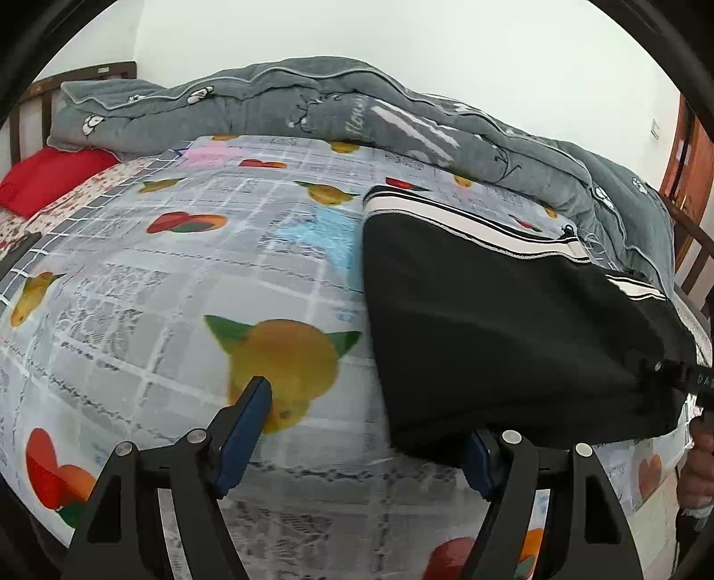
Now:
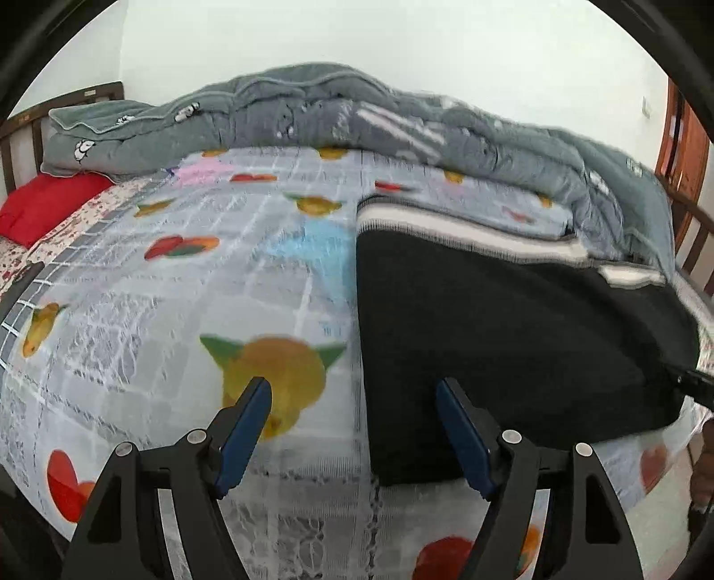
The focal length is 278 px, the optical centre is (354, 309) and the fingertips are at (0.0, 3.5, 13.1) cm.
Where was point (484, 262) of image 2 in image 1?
[489, 259]
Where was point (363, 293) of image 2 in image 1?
[371, 281]
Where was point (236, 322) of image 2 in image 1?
[244, 302]
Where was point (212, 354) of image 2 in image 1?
[217, 335]
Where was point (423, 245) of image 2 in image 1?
[430, 235]
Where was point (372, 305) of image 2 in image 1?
[381, 294]
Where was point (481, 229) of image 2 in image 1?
[486, 225]
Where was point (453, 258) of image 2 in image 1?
[459, 252]
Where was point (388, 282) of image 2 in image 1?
[397, 271]
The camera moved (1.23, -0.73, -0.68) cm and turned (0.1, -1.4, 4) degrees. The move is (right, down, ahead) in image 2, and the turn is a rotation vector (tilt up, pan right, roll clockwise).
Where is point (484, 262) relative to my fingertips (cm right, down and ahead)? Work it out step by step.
Match in image 1: (489, 259)
Lens distortion: too large to triangulate
Depth ~ 21.6 cm
Right of the camera ~ 11.1 cm
Down from the camera ~ -4.0 cm
Offset = (right, down, depth) - fingertips = (11.1, -4.0, 21.6) - (0.0, 3.5, 13.1) = (11.1, -7.5, 8.5) cm
If I closed now, would that point be between the fingertips? no
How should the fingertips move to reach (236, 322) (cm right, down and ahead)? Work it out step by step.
Match in image 1: (244, 302)
Lens distortion: too large to triangulate
Depth ~ 16.5 cm
Right of the camera ~ -7.5 cm
Down from the camera ~ 0.8 cm
Offset = (right, down, depth) - fingertips = (-7.5, 0.8, 16.5) - (0.0, 3.5, 13.1) = (-7.5, -2.7, 3.4) cm
If I closed now, would that point be between the fingertips? no
